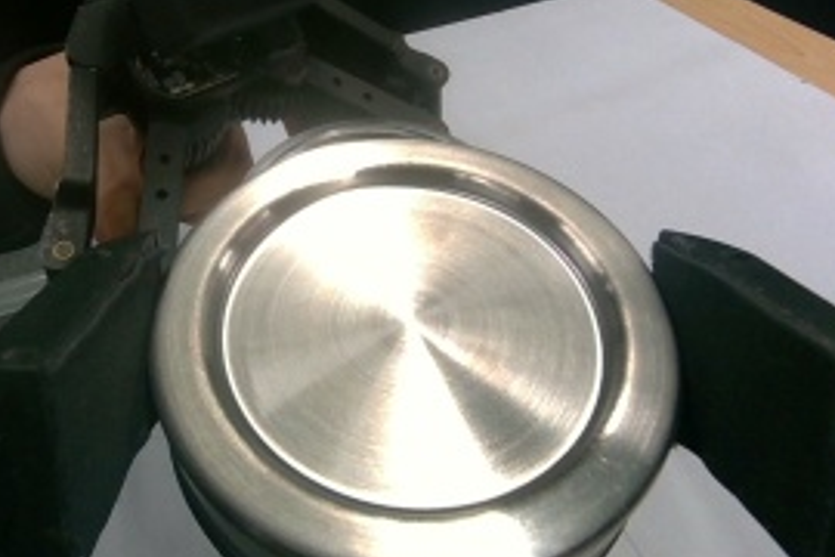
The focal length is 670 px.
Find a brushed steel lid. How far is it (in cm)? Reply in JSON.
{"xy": [412, 366], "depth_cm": 8.0}
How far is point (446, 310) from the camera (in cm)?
8.4
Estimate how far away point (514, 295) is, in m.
0.085
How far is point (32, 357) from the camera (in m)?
0.064
